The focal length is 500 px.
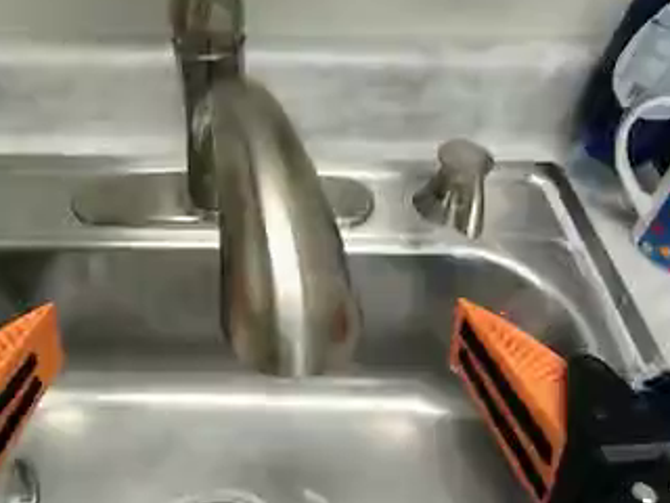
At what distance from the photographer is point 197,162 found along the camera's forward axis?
361mm

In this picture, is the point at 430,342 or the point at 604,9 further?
the point at 430,342

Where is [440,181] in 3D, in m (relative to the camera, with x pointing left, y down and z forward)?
(-0.084, -0.058, 0.423)

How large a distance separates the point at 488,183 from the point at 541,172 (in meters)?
0.053

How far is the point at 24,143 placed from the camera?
434mm

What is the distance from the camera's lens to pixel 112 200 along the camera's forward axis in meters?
0.405

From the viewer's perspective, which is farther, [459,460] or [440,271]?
[459,460]

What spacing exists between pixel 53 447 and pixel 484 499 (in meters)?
0.414

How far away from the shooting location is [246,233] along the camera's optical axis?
17.4 centimetres

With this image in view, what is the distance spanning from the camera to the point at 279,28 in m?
0.410

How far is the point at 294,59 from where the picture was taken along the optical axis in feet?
1.359

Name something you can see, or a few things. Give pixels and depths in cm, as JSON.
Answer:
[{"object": "faucet spout", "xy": [279, 246], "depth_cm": 17.0}]

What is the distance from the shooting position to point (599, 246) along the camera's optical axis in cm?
44.8

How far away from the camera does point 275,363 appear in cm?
17.2

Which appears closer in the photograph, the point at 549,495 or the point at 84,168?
the point at 549,495

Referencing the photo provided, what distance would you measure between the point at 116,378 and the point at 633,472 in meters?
0.492

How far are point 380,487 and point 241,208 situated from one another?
42.3 cm

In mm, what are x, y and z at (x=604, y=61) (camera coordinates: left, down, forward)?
(-217, -157, 434)
